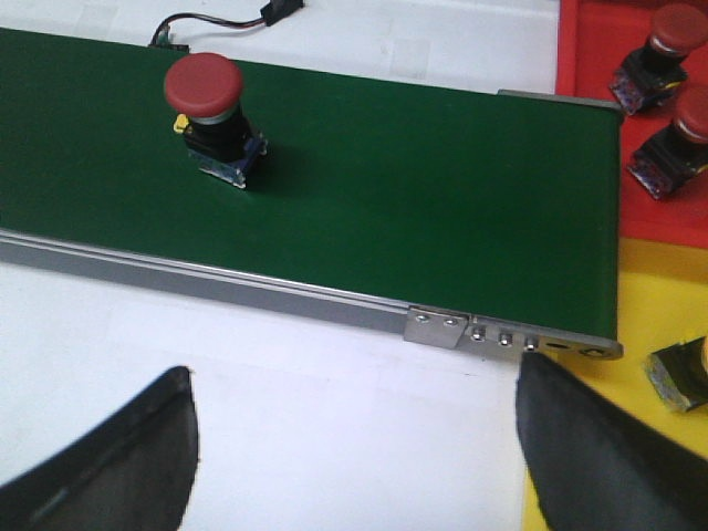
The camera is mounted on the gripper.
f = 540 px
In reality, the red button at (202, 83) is 4 cm wide.
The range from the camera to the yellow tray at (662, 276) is 36 cm.
